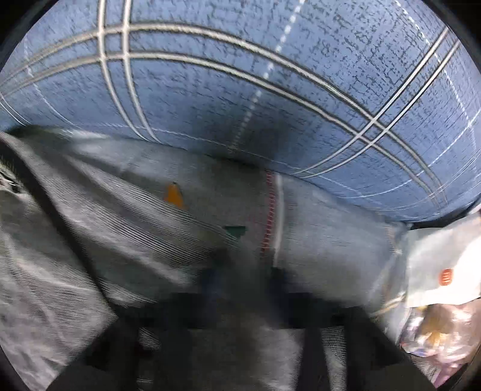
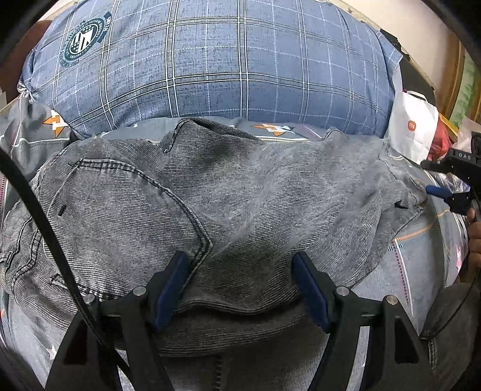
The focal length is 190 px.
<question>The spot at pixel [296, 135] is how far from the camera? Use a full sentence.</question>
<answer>The spot at pixel [296, 135] appears at a camera distance of 33.3 cm.</answer>
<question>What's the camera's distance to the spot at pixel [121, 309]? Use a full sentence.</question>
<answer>The spot at pixel [121, 309] has a depth from the camera of 5.7 cm.</answer>
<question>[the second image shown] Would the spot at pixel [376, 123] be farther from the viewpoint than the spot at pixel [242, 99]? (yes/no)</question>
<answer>yes</answer>
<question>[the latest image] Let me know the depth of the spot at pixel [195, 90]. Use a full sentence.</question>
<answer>The estimated depth of the spot at pixel [195, 90] from the camera is 34.1 cm.</answer>
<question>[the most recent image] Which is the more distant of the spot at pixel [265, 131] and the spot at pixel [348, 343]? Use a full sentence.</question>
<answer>Measured from the camera, the farther of the spot at pixel [265, 131] and the spot at pixel [348, 343] is the spot at pixel [265, 131].</answer>
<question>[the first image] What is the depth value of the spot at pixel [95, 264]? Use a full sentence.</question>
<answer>Judging by eye, the spot at pixel [95, 264] is 10.2 cm from the camera.</answer>
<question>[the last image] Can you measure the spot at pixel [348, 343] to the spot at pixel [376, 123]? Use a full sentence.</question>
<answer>As the crow flies, the spot at pixel [348, 343] to the spot at pixel [376, 123] is 69.8 cm.</answer>
